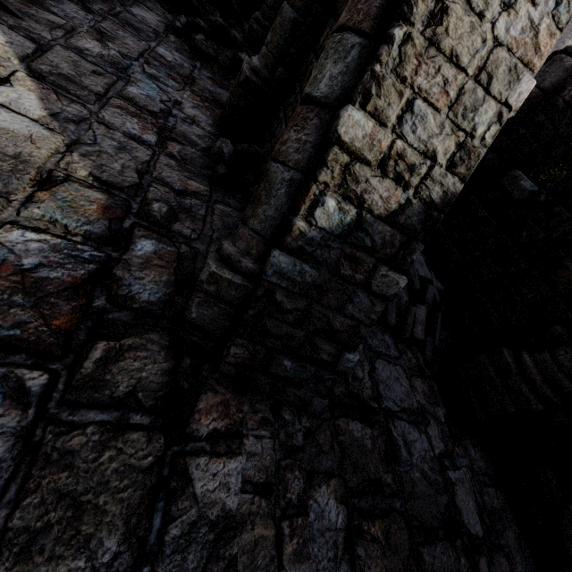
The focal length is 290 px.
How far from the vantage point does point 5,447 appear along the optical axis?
6.18 feet

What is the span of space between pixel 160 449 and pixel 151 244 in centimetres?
221

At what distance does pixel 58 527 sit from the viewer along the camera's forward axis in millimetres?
1819

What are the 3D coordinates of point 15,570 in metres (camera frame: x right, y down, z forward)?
(-1.55, 1.64, 1.64)

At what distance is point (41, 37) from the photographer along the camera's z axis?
449 centimetres

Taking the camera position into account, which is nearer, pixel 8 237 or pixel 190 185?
pixel 8 237

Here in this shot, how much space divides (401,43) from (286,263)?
1939 millimetres

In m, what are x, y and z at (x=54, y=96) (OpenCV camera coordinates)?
(-3.18, -2.61, 3.93)

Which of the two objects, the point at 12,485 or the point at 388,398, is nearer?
the point at 12,485

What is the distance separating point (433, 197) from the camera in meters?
2.66

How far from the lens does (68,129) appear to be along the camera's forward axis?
12.3 feet

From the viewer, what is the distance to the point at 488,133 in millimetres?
2541

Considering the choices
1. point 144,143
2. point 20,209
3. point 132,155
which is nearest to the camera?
point 20,209

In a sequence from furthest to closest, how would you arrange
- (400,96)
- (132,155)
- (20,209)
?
(132,155) > (20,209) > (400,96)

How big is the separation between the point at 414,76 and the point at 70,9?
6974 mm

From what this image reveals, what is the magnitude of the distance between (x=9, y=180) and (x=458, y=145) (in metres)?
4.36

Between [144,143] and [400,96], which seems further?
[144,143]

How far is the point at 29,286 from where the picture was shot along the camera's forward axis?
2.46 metres

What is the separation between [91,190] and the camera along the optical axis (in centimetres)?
339

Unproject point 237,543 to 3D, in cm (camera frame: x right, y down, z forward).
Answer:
(-39, 206, 228)

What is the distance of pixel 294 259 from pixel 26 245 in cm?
248

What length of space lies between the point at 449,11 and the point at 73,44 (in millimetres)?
5909

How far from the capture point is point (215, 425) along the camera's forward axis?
268 cm
